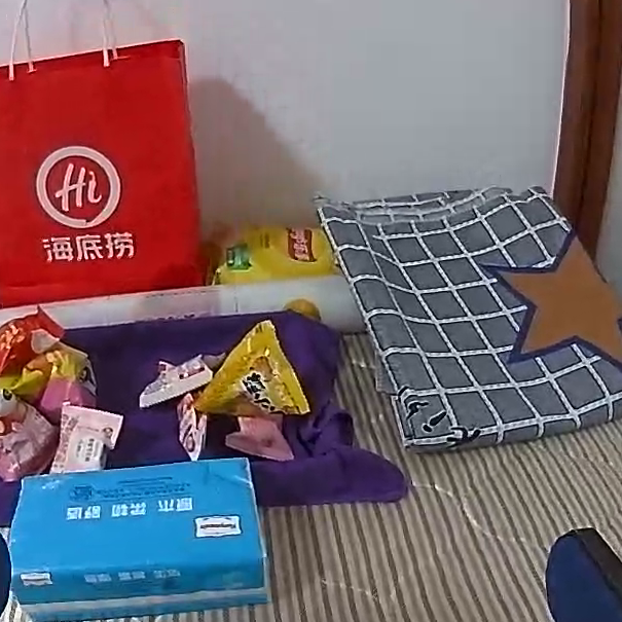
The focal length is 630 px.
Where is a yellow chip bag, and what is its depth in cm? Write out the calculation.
Pixel: (257, 379)
Endpoints: (250, 330), (252, 415)
Apparent size = sqrt((252 - 250)^2 + (415 - 330)^2) = 85 px
True size ≈ 6.3 cm
Depth = focal length * true size / apparent size = 630 * 6.3 / 85 = 46.7 cm
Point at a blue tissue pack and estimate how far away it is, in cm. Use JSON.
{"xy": [138, 538], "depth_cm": 35.1}
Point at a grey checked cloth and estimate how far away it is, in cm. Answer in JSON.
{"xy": [417, 259], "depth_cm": 63.0}
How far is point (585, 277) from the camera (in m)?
0.582
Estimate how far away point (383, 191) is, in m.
0.739
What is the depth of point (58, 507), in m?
0.368
